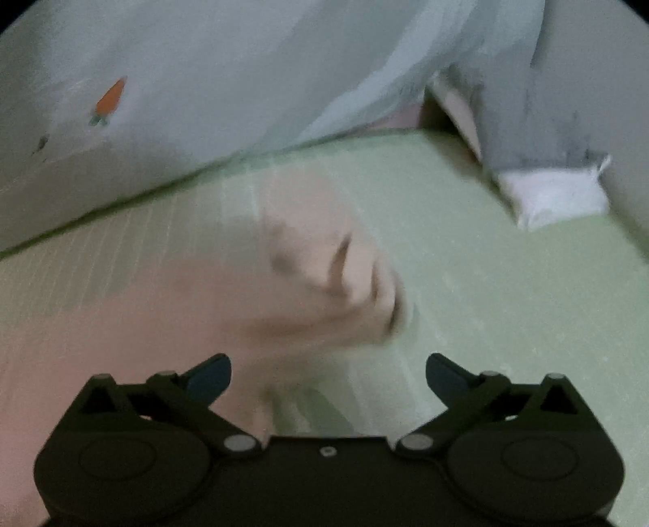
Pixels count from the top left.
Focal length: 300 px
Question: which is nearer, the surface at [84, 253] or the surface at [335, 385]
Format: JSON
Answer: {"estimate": "surface at [335, 385]"}

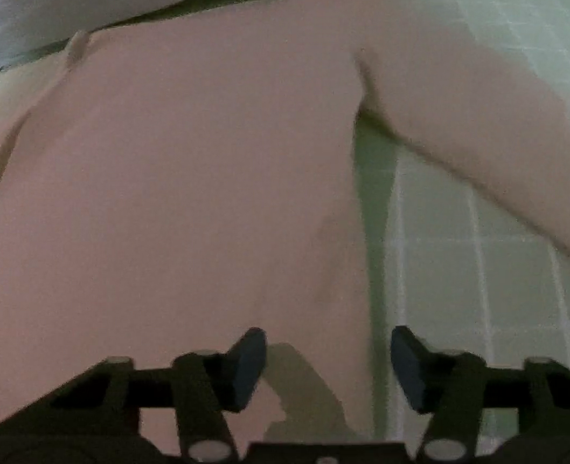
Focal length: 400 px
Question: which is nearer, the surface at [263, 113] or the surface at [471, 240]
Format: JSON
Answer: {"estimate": "surface at [471, 240]"}

